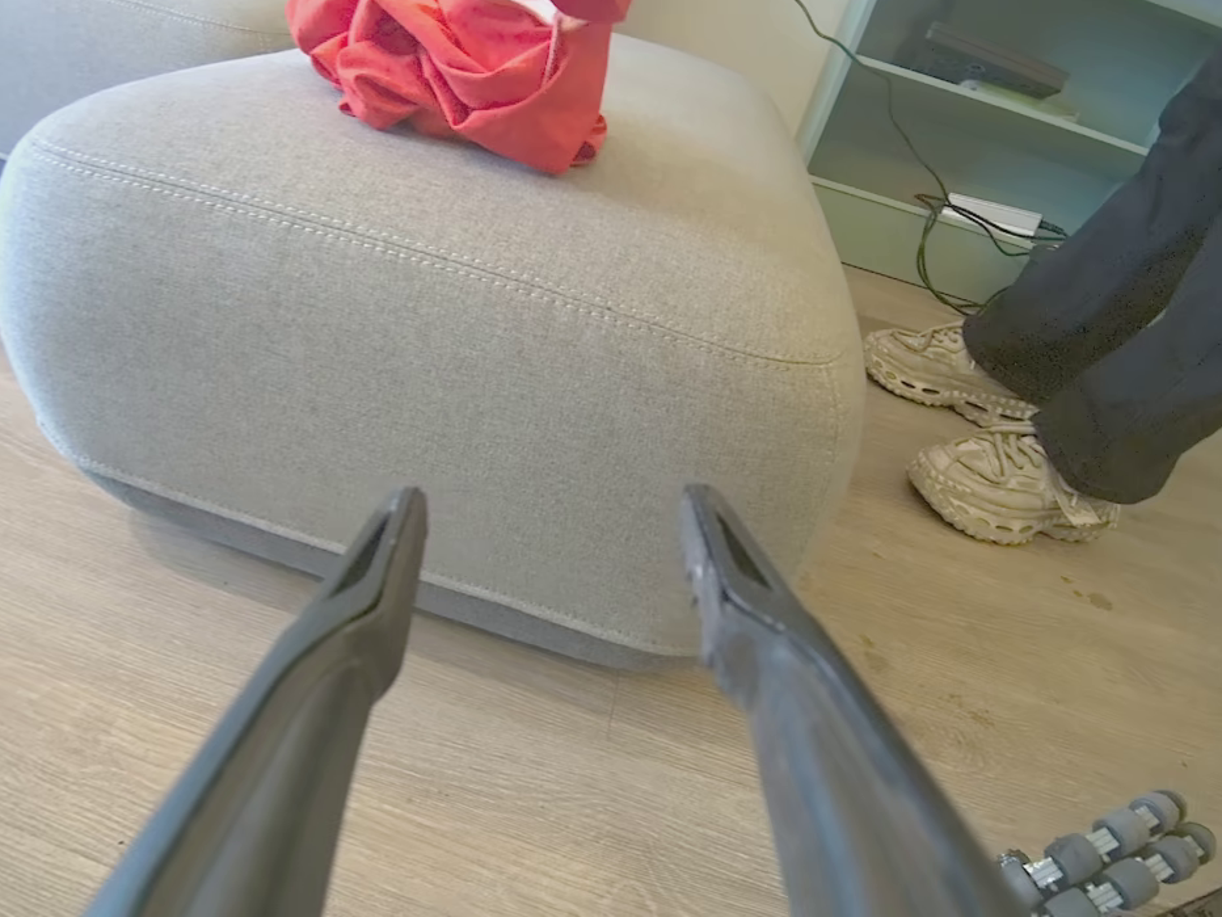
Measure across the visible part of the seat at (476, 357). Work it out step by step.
Actual span ≈ 55.1 cm
Edge pixels: (15, 378), (859, 341)
Span in the image = √((859 − 15)² + (378 − 341)²) = 845 px
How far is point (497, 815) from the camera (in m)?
0.446
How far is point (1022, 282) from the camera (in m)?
0.897
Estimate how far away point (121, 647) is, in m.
0.481
